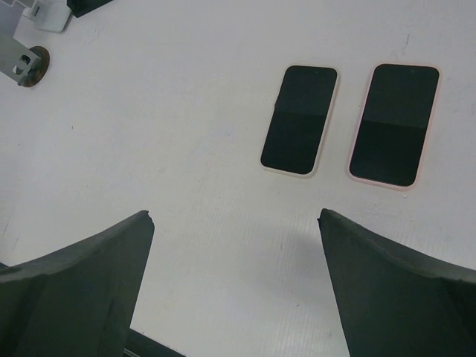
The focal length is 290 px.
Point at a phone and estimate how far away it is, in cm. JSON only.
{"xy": [293, 140], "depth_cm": 37.1}
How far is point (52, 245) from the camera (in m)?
0.489
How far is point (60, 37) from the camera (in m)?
0.604
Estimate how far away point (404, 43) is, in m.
0.357
